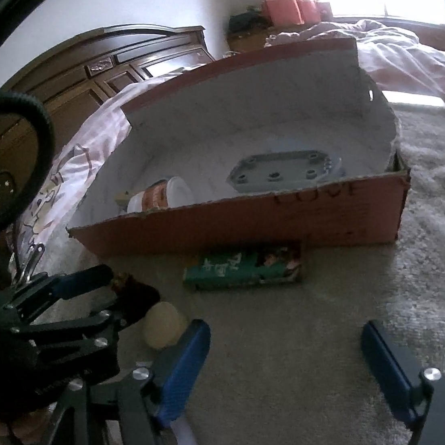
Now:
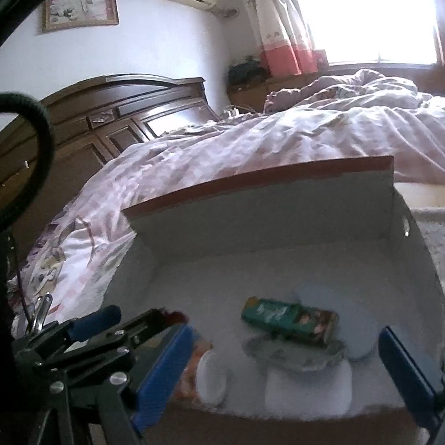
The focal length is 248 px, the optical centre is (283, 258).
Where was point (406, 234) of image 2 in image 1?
[371, 99]
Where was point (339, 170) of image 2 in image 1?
[307, 50]
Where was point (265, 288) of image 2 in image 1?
[242, 152]
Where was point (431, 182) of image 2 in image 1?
[410, 91]
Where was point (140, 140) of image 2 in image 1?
[139, 81]
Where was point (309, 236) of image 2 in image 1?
[286, 113]
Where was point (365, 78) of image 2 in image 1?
[367, 27]
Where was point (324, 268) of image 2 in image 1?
[298, 135]
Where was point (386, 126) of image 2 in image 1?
[374, 53]
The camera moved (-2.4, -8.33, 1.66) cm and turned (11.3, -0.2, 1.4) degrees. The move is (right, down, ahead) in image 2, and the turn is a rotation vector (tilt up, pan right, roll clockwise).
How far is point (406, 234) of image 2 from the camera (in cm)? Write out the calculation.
Same point in image 1: (371, 99)
Lens distortion: too large to triangulate
Depth ≈ 17.7 cm
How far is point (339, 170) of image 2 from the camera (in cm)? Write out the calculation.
Same point in image 1: (307, 50)
Lens distortion: too large to triangulate
Depth ≈ 17.7 cm
